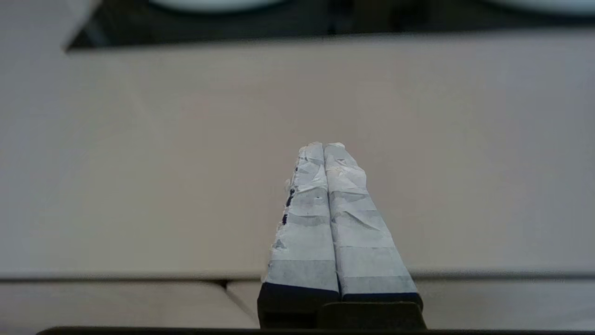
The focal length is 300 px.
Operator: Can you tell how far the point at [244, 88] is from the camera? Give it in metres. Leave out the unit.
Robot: 0.335
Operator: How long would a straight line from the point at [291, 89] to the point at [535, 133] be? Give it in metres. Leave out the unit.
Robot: 0.243
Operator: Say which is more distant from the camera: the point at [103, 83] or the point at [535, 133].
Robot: point at [103, 83]
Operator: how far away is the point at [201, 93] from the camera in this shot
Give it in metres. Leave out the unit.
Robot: 0.333
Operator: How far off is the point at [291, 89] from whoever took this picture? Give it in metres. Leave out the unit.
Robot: 0.331
